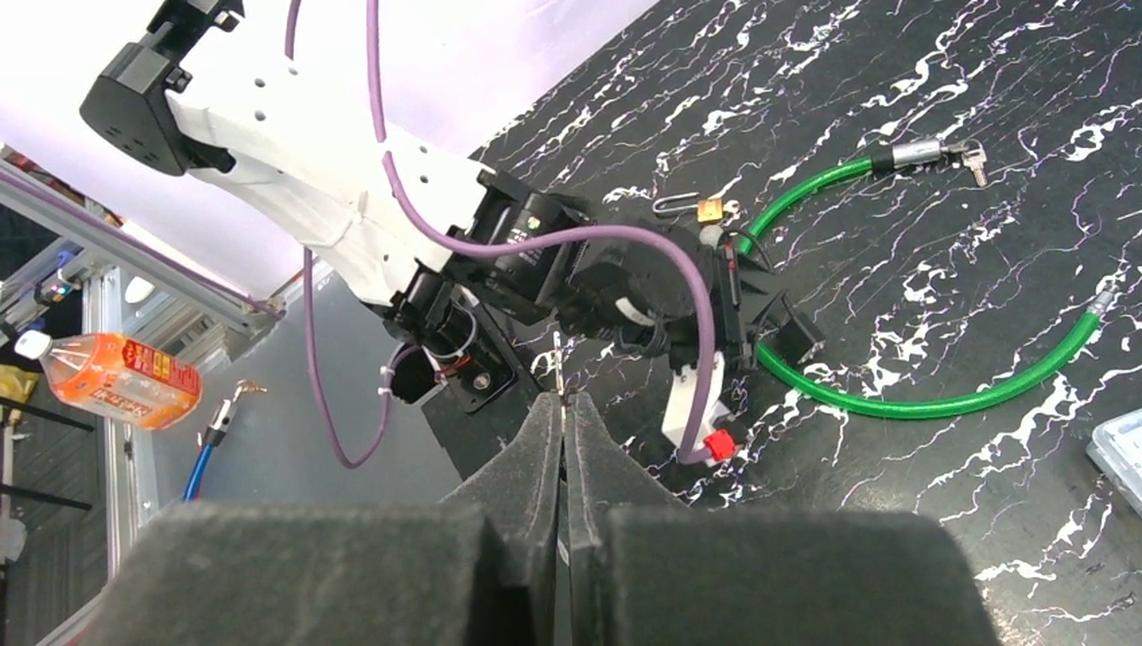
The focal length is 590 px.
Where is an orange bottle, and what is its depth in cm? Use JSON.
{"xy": [120, 380], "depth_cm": 73.1}
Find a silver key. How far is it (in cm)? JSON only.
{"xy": [972, 158], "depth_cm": 54.5}
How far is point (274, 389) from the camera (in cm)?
77.9
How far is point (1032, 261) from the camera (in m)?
0.484
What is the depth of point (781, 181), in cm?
61.9
